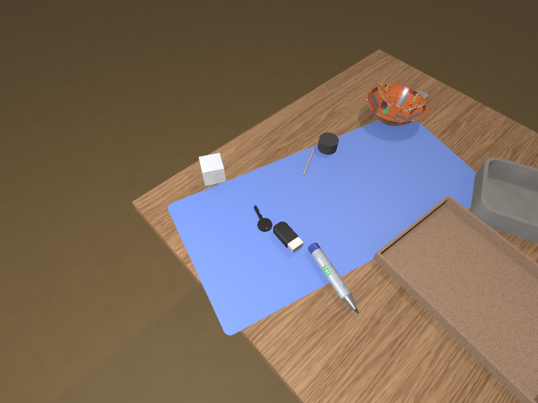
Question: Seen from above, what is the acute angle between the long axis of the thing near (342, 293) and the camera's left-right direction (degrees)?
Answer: 62

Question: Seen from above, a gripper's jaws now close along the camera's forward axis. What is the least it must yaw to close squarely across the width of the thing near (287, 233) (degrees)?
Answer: 53

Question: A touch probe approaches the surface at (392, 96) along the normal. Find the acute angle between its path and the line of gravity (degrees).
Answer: 49

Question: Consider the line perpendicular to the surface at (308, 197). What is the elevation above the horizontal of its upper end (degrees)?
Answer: 90

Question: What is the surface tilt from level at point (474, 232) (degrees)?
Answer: 1

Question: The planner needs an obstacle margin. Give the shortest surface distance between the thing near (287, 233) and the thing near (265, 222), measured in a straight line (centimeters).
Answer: 0.5

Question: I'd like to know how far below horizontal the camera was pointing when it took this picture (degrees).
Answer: 55

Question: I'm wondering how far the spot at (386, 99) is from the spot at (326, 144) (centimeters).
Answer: 20.9

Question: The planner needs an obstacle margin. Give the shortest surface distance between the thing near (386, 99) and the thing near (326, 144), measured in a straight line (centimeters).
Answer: 9.5

